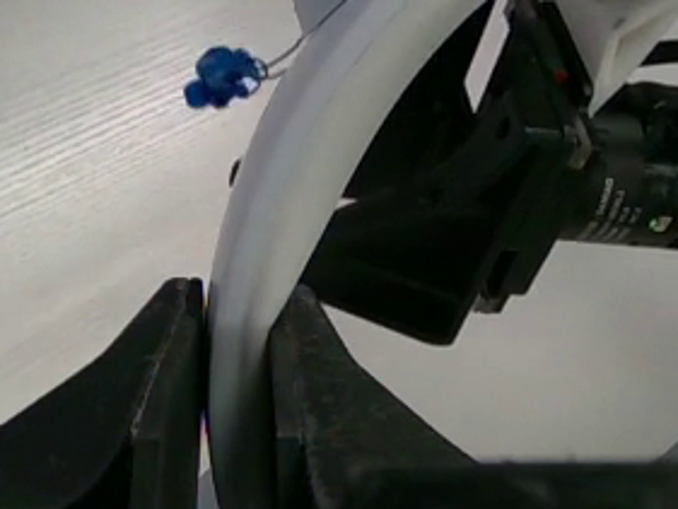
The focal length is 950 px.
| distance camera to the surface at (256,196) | 5 inches |
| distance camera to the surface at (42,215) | 19 inches |
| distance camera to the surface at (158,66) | 21 inches |
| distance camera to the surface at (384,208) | 12 inches |
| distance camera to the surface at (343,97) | 5 inches |
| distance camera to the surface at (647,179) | 13 inches |
